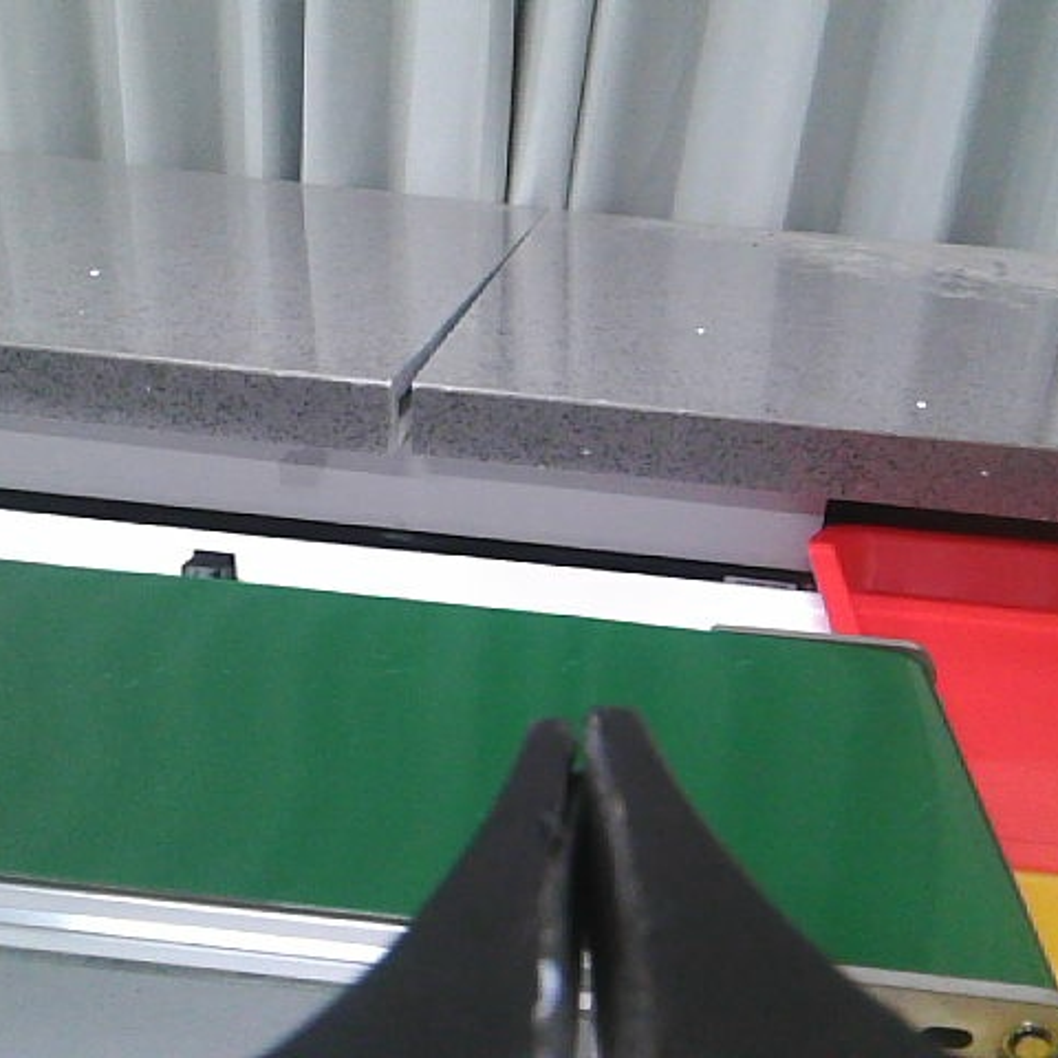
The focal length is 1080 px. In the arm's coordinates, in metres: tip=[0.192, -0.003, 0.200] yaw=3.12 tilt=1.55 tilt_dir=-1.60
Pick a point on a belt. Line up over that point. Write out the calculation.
Belt: pixel (316, 706)
Spot straight below the gripper: below the picture
Gap right in the picture: about -0.076 m
Gap up in the picture: about 0.188 m
Picture right, in the arm's axes = (cos(yaw), sin(yaw)) = (cos(3.12), sin(3.12)) = (-1.000, 0.022)
Picture up, in the arm's axes = (-sin(yaw), cos(yaw)) = (-0.022, -1.000)
Move = gap right * picture right + gap up * picture up = -0.076 * (-1.000, 0.022) + 0.188 * (-0.022, -1.000) = (0.072, -0.190) m
Target = tip + move = (0.192, -0.003) + (0.072, -0.190) = (0.264, -0.193) m
Distance to move = sqrt(0.072^2 + (-0.190)^2) = 0.203 m
Lined up already (within 0.02 m)? 0.203 >= 0.02, so no
